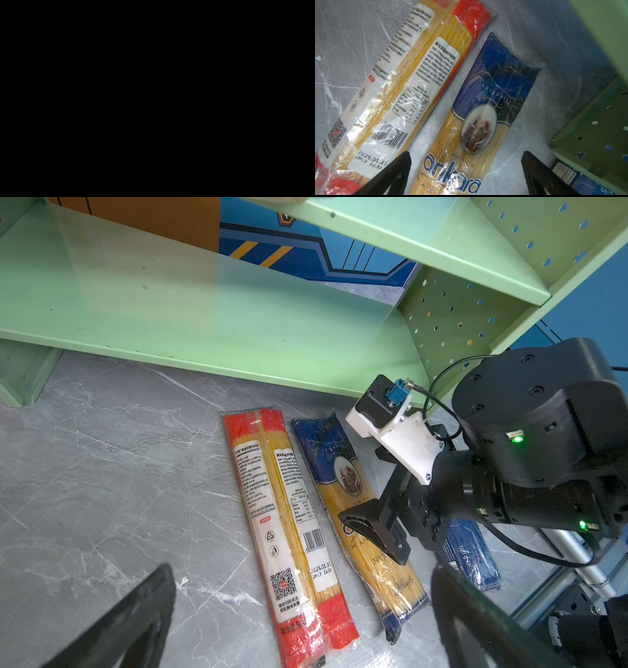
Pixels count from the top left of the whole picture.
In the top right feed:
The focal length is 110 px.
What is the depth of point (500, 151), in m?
0.156
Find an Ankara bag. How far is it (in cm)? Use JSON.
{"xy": [467, 110], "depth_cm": 12.4}
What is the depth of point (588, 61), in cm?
16.9
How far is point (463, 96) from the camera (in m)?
0.127
